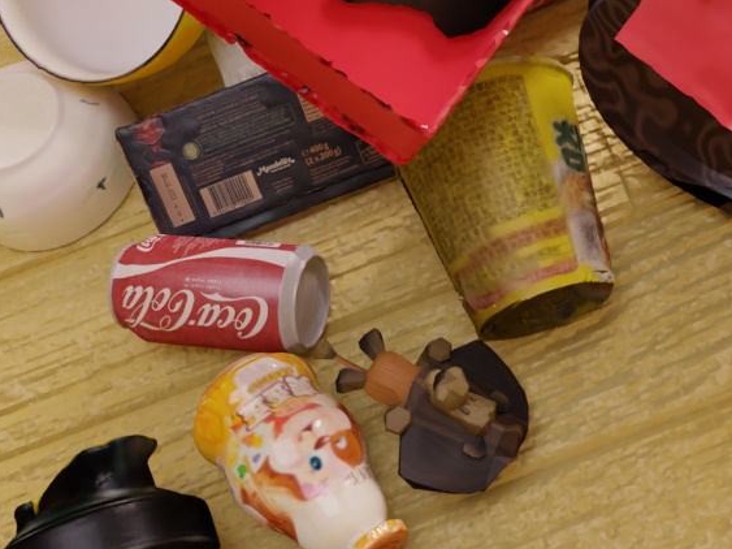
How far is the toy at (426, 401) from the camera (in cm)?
53.3
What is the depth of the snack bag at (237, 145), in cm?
61.0
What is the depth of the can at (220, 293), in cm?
58.1
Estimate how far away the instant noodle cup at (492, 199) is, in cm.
55.5
